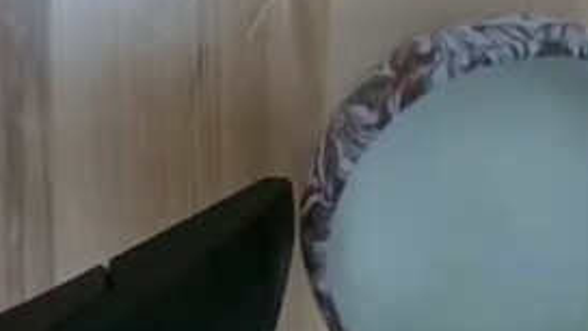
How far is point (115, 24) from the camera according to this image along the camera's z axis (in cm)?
11.4

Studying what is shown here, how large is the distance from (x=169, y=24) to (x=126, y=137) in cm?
1.9

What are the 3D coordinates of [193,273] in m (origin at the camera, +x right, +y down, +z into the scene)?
(-0.010, 0.011, 0.080)

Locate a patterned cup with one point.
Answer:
[524,256]

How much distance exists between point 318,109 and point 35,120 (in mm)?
43

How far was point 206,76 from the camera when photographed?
115 millimetres

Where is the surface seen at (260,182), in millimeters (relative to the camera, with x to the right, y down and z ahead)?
(-4, 2, 108)

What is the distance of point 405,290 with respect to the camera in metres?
0.092

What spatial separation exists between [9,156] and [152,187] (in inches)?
0.84

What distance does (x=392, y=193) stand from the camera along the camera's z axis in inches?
3.54

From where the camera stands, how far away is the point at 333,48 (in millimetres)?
113

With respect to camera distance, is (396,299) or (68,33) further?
(68,33)

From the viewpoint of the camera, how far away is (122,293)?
7.5 cm

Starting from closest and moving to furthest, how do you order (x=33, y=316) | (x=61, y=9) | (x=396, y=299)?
(x=33, y=316)
(x=396, y=299)
(x=61, y=9)

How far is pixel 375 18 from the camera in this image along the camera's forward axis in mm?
111

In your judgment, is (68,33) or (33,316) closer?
(33,316)

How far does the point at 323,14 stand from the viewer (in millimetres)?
111

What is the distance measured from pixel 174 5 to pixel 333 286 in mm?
51
